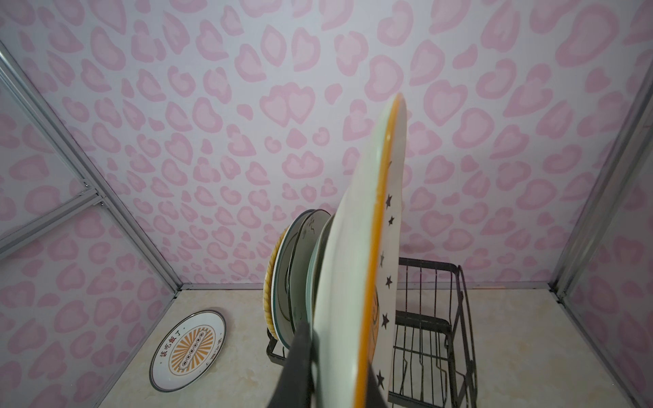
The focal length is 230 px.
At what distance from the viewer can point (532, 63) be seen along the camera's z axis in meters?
0.374

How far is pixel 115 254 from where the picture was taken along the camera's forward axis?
69.9 centimetres

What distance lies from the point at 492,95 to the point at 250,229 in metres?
0.635

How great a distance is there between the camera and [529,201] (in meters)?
0.494

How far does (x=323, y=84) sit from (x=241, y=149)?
24.3 centimetres

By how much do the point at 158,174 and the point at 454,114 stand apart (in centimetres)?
73.0

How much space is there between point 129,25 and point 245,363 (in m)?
0.738

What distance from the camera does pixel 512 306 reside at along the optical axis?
0.551 meters

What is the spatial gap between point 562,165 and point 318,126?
48.6 centimetres

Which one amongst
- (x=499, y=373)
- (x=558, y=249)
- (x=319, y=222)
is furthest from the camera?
(x=558, y=249)

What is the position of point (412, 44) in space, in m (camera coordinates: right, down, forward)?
(0.151, -0.259, 0.392)

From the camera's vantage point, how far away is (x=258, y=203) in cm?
62.2

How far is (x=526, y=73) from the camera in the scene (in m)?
0.383

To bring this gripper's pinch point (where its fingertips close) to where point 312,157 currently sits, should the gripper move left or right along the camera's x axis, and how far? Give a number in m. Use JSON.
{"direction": "left", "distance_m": 0.028}

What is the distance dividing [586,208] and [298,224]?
603 millimetres

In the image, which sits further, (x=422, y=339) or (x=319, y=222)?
(x=422, y=339)

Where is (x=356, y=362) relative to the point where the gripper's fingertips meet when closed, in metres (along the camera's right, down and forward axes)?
(0.009, -0.014, -0.037)

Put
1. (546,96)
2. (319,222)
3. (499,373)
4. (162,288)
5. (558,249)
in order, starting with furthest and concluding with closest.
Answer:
(162,288) → (558,249) → (499,373) → (546,96) → (319,222)

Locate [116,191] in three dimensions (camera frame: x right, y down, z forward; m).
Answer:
(-0.615, -0.039, 0.675)

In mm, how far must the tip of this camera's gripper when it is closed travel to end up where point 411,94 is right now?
448

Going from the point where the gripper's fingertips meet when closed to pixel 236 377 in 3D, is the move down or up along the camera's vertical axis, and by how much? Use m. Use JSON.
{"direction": "down", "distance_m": 0.340}

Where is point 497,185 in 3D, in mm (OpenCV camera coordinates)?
(371, -39, 488)

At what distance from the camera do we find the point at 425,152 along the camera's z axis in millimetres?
478

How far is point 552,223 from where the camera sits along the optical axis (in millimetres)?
511

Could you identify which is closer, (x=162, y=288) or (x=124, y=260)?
(x=124, y=260)

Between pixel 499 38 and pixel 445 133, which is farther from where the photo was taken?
pixel 445 133

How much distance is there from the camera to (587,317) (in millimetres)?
528
